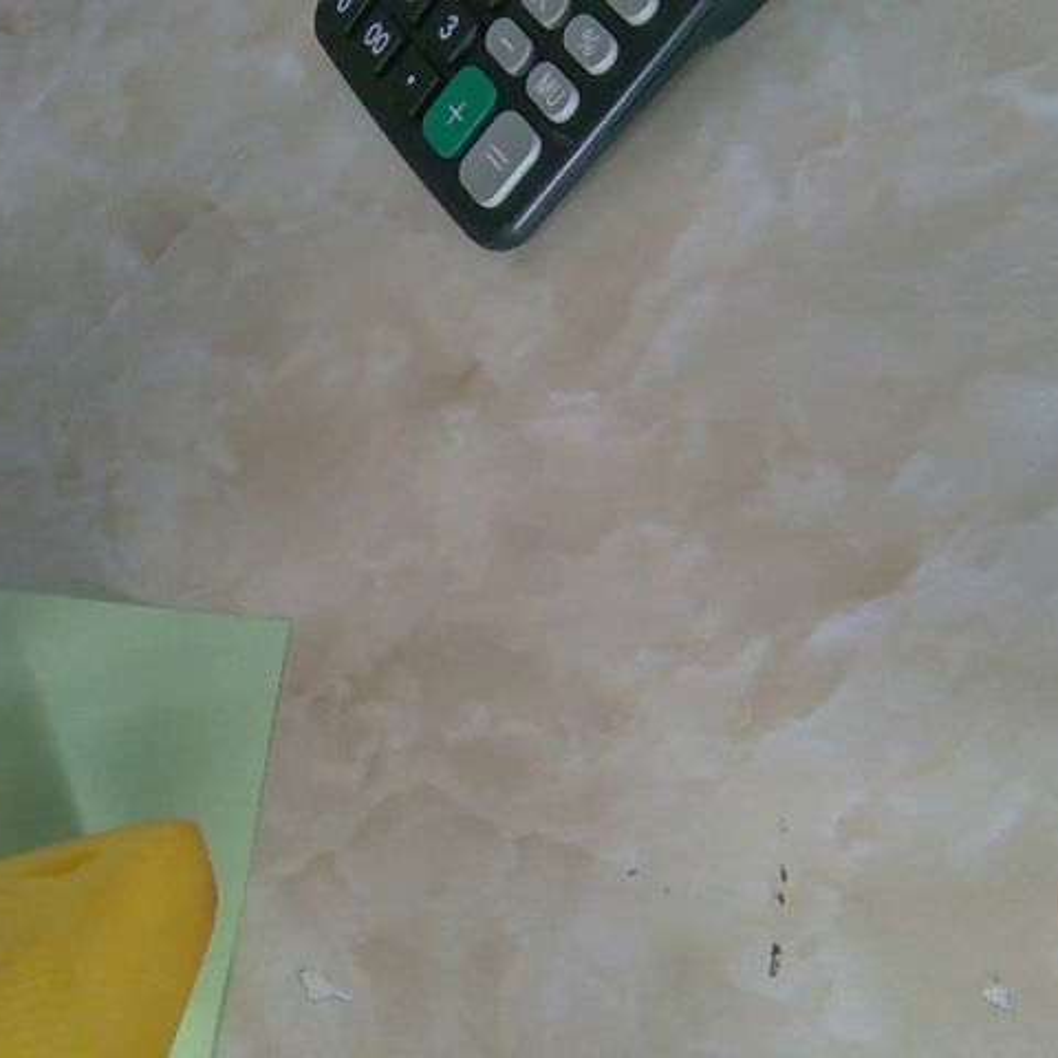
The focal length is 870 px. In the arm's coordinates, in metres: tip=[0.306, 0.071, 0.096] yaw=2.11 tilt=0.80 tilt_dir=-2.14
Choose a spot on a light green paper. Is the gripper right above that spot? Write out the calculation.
Light green paper: pixel (84, 717)
Where the gripper would land: (821, 814)
Gap right in the picture ≈ -0.220 m
Gap up in the picture ≈ 0.022 m
Picture right, in the arm's axes = (cos(yaw), sin(yaw)) = (cos(2.11), sin(2.11)) = (-0.513, 0.858)
Picture up, in the arm's axes = (-sin(yaw), cos(yaw)) = (-0.858, -0.513)
Move = gap right * picture right + gap up * picture up = -0.220 * (-0.513, 0.858) + 0.022 * (-0.858, -0.513) = (0.094, -0.200) m
Goal = tip + move = (0.306, 0.071) + (0.094, -0.200) = (0.400, -0.129) m
Distance to move = sqrt(0.094^2 + (-0.200)^2) = 0.221 m
Lined up (within 0.02 m)? 0.221 >= 0.02, so no
